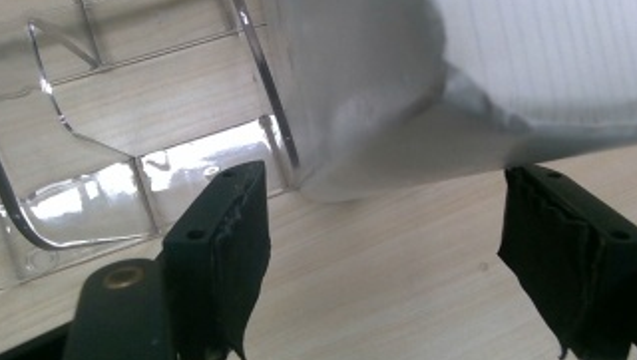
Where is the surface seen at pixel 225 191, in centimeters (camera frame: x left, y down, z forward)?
(1.9, 0.2, 8.9)

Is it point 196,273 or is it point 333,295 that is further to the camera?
point 333,295

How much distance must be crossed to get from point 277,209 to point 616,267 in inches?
7.93

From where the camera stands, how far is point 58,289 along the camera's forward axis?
0.24 meters

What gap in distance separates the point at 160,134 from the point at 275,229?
0.09 m

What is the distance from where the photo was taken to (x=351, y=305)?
0.26m

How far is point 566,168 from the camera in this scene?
0.27 m

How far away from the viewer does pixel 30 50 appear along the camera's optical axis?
0.804 ft

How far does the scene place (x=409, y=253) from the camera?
0.26 m

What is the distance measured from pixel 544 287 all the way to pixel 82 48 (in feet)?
0.85

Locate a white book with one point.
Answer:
[478,46]

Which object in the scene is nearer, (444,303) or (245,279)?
(245,279)

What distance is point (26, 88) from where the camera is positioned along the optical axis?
0.24 metres

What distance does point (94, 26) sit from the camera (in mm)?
249

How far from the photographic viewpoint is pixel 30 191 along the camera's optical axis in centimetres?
24.1

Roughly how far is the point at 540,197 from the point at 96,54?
9.74 inches

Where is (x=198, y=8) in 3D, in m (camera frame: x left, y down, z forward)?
(0.071, -0.101, 0.256)

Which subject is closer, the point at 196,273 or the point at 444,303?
the point at 196,273
